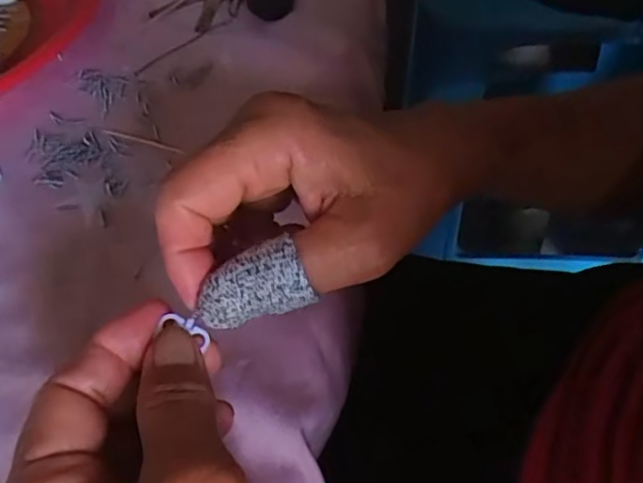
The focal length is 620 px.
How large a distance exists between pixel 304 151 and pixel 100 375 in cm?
9.7

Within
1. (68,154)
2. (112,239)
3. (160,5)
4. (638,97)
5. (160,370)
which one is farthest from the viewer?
(160,5)

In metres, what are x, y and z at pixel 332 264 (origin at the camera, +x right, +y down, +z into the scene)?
(0.004, 0.008, 0.211)

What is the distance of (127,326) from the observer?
0.20 meters

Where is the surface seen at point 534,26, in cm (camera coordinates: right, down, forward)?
(17.5, -17.6, 50.0)

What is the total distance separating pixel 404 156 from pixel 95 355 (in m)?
0.12

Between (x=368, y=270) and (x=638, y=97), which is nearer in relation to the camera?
(x=368, y=270)

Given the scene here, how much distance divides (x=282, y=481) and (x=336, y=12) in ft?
1.05

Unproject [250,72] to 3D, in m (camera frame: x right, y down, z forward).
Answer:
(-0.046, -0.110, 0.400)

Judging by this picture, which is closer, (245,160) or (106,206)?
(245,160)

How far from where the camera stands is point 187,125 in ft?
1.23

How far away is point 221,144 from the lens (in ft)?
0.67

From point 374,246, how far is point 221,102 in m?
0.21

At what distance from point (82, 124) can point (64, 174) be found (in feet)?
0.13

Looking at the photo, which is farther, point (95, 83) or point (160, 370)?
point (95, 83)

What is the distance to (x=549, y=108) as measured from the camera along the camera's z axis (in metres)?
0.28

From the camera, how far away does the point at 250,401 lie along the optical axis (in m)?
0.26

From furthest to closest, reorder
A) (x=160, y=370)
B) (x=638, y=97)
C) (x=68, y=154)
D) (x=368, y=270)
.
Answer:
(x=68, y=154), (x=638, y=97), (x=368, y=270), (x=160, y=370)

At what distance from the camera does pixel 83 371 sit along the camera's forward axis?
0.631 ft

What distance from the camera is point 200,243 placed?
0.21 meters

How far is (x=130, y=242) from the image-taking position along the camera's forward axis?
32.4 cm

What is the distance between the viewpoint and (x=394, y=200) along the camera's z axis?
0.705 ft

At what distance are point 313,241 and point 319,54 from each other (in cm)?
22.2
